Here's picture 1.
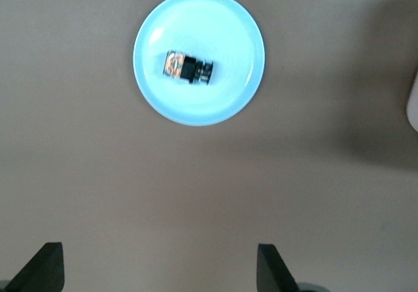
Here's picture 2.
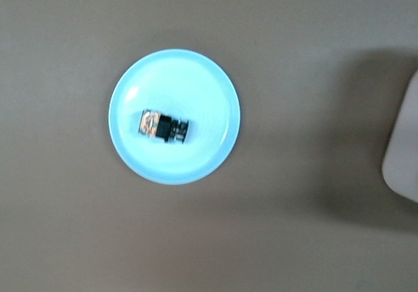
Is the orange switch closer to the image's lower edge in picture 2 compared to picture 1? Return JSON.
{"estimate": "yes"}
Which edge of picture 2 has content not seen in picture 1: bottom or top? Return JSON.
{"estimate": "top"}
